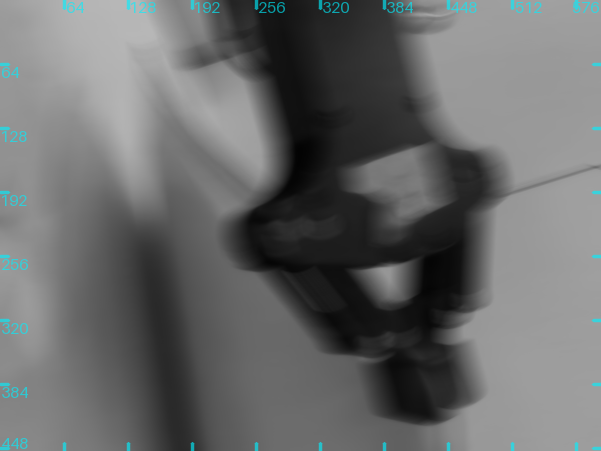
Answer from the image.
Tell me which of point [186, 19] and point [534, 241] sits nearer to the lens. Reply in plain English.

Point [534, 241], by the look of it.

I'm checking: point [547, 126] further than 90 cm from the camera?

nope

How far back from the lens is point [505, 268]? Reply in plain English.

Roughly 48.7 cm.

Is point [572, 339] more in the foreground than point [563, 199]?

yep

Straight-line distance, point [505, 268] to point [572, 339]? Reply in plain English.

Just about 7.7 cm.

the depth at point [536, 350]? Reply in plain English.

I'd estimate 44.3 cm.

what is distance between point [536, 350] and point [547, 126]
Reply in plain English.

About 24.0 cm apart.

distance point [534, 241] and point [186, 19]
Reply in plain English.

It's about 49.7 cm.

